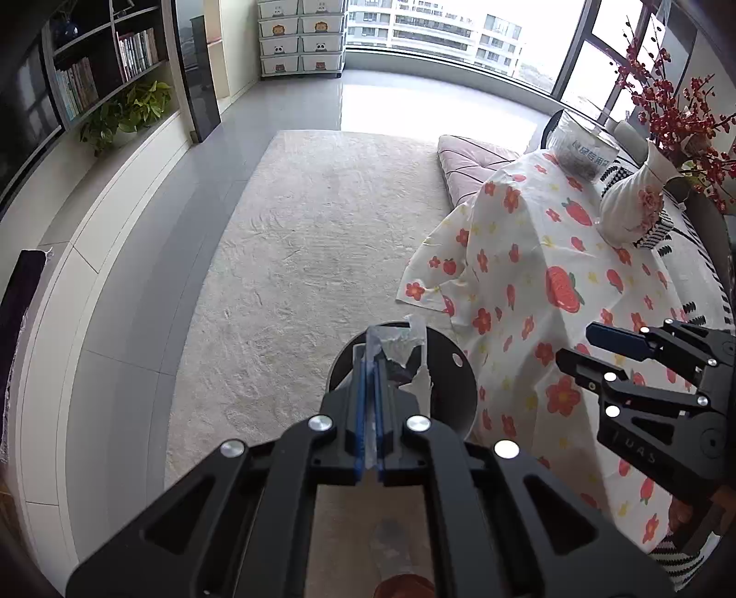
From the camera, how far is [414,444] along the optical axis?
0.075m

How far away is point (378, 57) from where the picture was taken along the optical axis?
182.5 cm

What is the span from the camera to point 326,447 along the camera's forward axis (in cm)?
7.5

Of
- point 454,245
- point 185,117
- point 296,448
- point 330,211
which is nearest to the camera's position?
point 296,448

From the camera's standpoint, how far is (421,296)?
78.1 centimetres

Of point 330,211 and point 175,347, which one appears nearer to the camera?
point 175,347

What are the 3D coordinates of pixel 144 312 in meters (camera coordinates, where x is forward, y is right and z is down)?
(0.681, -0.710, 0.044)

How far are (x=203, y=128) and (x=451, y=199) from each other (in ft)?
4.406

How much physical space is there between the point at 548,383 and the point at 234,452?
39.5 centimetres

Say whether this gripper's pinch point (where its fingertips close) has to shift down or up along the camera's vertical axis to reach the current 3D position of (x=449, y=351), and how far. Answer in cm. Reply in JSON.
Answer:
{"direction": "down", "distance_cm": 4.9}

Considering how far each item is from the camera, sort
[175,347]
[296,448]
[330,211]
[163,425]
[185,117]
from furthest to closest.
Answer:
[185,117] → [330,211] → [175,347] → [163,425] → [296,448]

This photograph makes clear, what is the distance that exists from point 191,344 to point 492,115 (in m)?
2.293

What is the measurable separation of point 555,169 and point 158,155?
152.2cm

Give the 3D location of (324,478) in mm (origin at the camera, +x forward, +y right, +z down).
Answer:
(68, -13, 51)

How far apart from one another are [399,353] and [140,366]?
0.843m

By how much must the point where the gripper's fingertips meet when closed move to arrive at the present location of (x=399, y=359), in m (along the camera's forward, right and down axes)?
(0.003, 0.014, -0.005)

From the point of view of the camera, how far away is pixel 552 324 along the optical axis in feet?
1.105

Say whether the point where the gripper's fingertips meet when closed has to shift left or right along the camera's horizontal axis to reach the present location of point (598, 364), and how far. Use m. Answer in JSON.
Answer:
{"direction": "right", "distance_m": 0.131}

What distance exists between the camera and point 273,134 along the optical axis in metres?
1.204

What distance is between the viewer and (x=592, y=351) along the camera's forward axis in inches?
11.70

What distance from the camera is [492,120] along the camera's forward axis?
1.588 meters

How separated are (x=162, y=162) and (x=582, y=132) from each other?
5.204 feet

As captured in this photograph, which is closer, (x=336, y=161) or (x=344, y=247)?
(x=344, y=247)

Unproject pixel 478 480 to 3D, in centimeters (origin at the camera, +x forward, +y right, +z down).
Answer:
(6.6, 3.2, 5.4)

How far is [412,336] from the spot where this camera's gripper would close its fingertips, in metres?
0.030

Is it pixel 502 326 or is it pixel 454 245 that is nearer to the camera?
pixel 502 326

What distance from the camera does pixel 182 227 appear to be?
0.857 m
